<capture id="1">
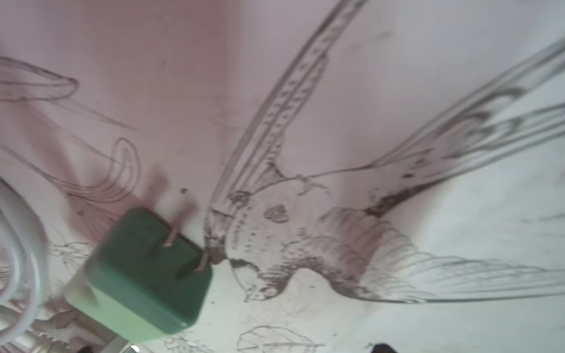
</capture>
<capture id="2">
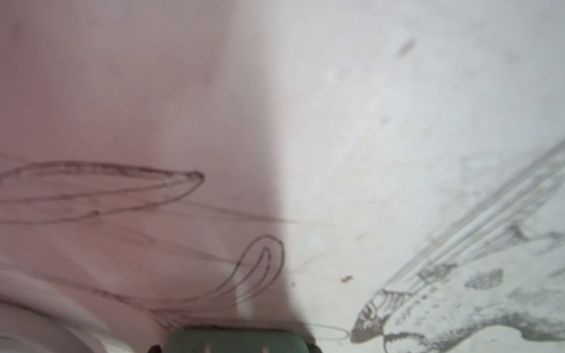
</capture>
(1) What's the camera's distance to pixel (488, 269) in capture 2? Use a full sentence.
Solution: The distance between the camera and pixel (488, 269) in capture 2 comes out to 7.4 cm.
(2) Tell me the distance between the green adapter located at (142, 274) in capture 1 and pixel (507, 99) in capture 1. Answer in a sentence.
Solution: distance from the green adapter located at (142, 274) in capture 1 to pixel (507, 99) in capture 1 is roughly 10.5 cm
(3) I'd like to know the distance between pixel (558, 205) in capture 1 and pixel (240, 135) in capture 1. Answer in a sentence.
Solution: The distance of pixel (558, 205) in capture 1 from pixel (240, 135) in capture 1 is about 7.9 cm.
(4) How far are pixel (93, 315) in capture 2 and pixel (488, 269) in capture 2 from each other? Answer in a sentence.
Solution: The direct distance between pixel (93, 315) in capture 2 and pixel (488, 269) in capture 2 works out to 10.1 cm.
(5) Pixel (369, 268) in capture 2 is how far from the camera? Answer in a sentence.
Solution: The distance between the lens and pixel (369, 268) in capture 2 is 7.0 cm.
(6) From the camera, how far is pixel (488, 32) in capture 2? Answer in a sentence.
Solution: In camera coordinates, pixel (488, 32) in capture 2 has a depth of 4.1 cm.
